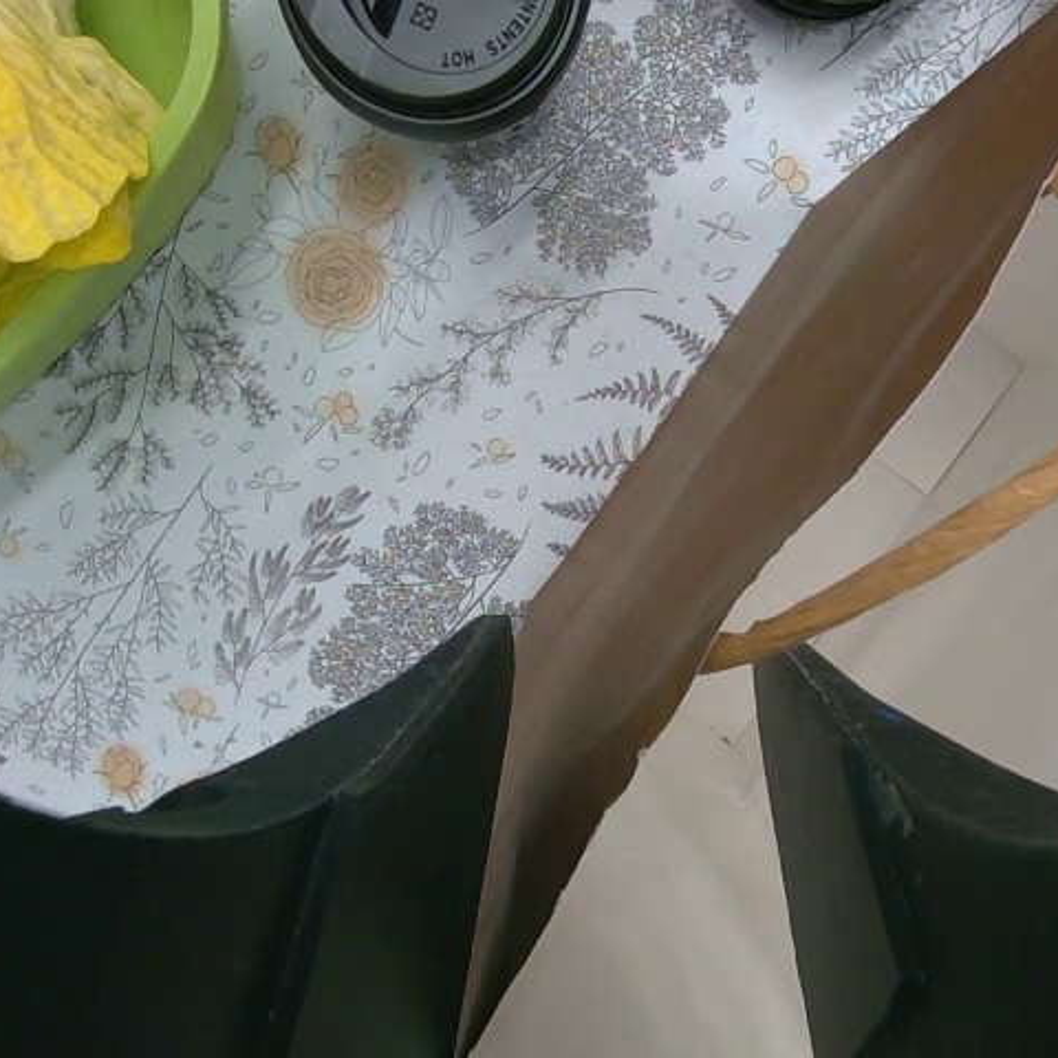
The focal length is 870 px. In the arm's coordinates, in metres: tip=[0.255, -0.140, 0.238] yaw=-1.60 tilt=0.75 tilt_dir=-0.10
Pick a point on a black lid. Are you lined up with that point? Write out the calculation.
Black lid: pixel (424, 67)
Where the gripper would land if lowered vertically: (606, 513)
Gap right in the image: about -0.054 m
Gap up in the image: about 0.136 m
Image right, in the arm's axes = (cos(yaw), sin(yaw)) = (cos(-1.60), sin(-1.60)) = (-0.029, -1.000)
Image up, in the arm's axes = (-sin(yaw), cos(yaw)) = (1.000, -0.029)
Move = gap right * image right + gap up * image up = -0.054 * (-0.029, -1.000) + 0.136 * (1.000, -0.029) = (0.138, 0.050) m
Goal = tip + move = (0.255, -0.140) + (0.138, 0.050) = (0.393, -0.090) m
Length of the move = sqrt(0.138^2 + 0.050^2) = 0.147 m
Lined up (within 0.02 m)? 0.147 >= 0.02, so no
